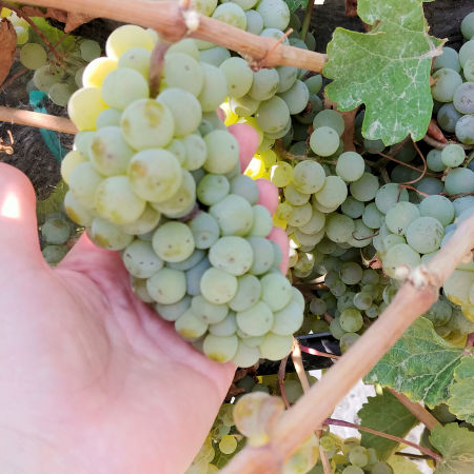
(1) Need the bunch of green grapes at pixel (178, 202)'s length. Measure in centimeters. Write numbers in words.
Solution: Fifteen centimetres
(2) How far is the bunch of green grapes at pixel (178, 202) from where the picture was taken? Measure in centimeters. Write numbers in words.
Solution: Forty-two centimetres
